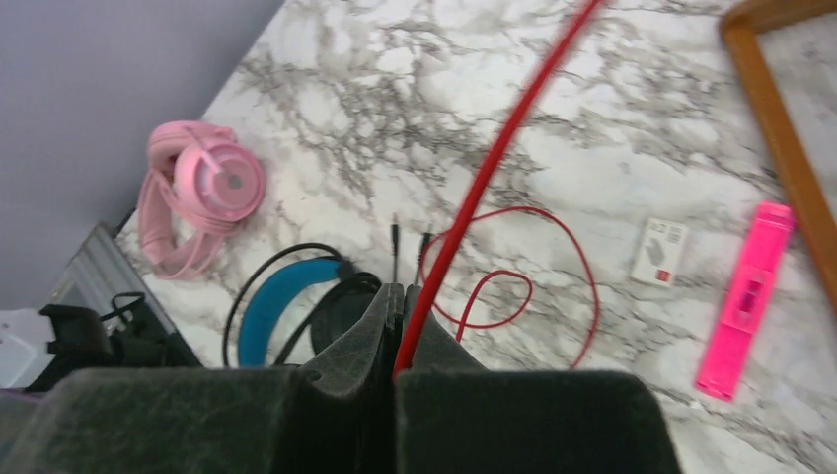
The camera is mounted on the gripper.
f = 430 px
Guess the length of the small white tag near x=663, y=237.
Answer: 0.055 m
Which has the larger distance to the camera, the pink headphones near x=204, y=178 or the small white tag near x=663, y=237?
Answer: the pink headphones
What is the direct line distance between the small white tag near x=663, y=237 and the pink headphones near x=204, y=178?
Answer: 0.479 m
